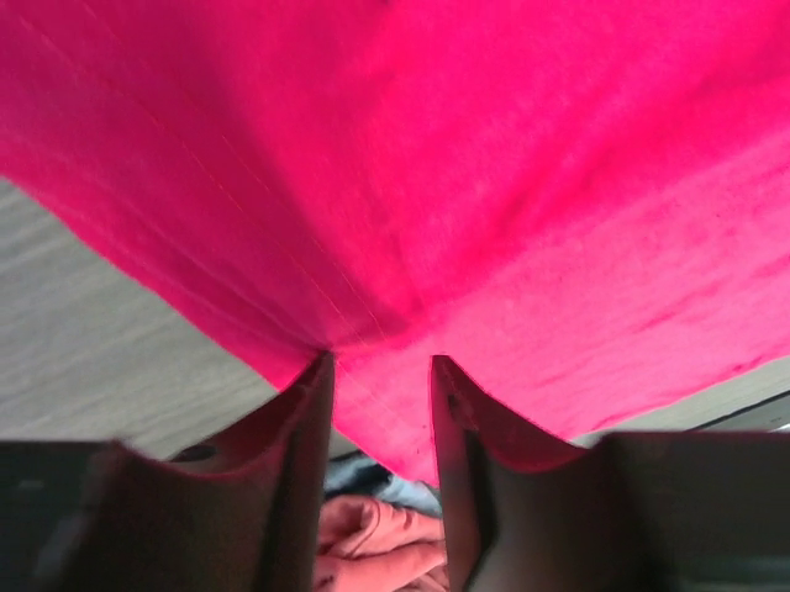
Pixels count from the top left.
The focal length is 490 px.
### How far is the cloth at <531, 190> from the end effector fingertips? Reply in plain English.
Straight-line range from the fingertips to the cloth at <531, 190>: 6.5 centimeters.

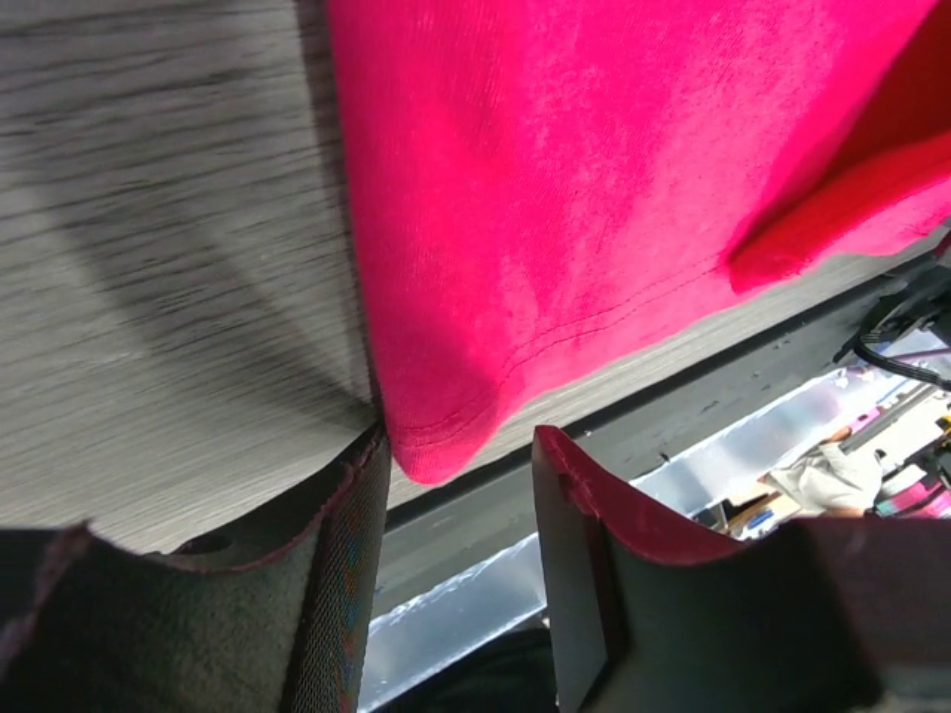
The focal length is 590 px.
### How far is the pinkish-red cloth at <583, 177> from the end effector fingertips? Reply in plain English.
Straight-line range from the fingertips to the pinkish-red cloth: 7.2 centimeters.

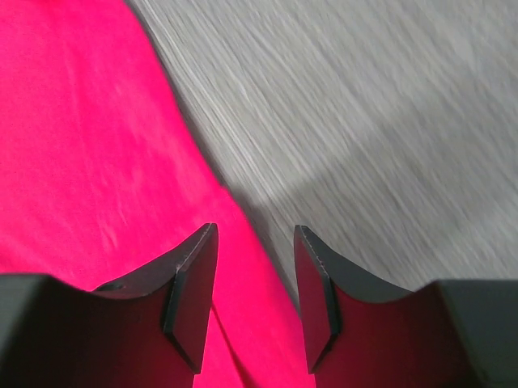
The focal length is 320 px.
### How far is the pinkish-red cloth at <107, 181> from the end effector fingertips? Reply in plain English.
Straight-line range from the fingertips to the pinkish-red cloth: 11.9 centimeters.

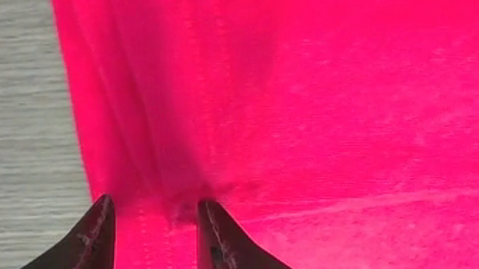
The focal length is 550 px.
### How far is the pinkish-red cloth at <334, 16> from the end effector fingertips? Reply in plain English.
Straight-line range from the fingertips to the pinkish-red cloth: 6.7 centimeters.

